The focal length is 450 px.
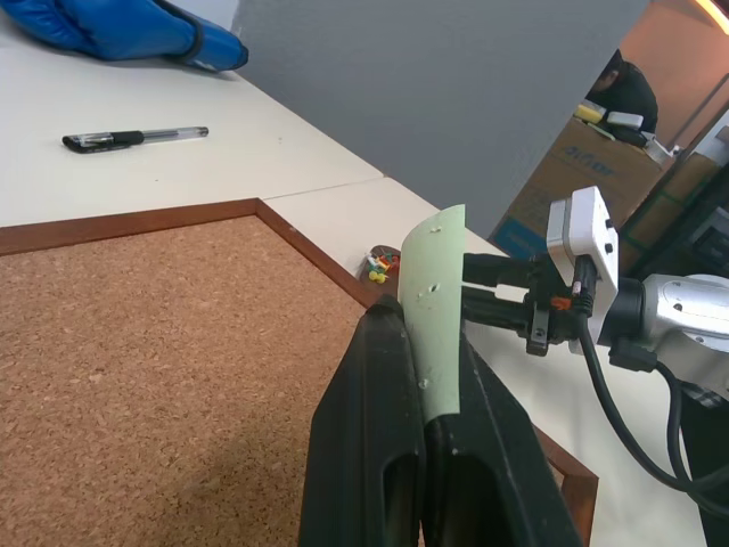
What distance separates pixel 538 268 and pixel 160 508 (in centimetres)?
23.7

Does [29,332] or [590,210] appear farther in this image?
[590,210]

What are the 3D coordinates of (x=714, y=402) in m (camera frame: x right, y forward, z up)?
(0.220, 0.278, -0.079)

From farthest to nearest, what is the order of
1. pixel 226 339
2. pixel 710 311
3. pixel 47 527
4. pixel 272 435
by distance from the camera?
1. pixel 710 311
2. pixel 226 339
3. pixel 272 435
4. pixel 47 527

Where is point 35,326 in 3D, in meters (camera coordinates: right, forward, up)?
(-0.127, 0.173, -0.019)

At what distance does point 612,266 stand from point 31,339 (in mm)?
274

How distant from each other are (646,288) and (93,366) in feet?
0.972

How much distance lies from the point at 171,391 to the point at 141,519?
5.0 cm

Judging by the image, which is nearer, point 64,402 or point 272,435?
point 64,402

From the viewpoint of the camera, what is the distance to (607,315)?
0.894 ft

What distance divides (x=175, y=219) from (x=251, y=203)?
0.237 ft

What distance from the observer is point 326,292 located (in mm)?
292

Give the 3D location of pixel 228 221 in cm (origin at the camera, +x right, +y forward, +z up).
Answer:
(-9.2, 30.6, 3.8)

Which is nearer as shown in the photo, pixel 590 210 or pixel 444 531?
pixel 444 531

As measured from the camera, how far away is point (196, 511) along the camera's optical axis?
5.84 inches

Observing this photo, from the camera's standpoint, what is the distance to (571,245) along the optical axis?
0.234m

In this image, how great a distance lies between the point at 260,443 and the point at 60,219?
0.537ft

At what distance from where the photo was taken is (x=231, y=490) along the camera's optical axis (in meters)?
0.159

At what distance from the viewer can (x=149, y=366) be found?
0.601ft

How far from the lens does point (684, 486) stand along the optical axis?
0.812ft

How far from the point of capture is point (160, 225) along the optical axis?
0.264m

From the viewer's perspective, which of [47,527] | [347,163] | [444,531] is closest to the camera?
[444,531]

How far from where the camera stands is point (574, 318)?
24.3 centimetres
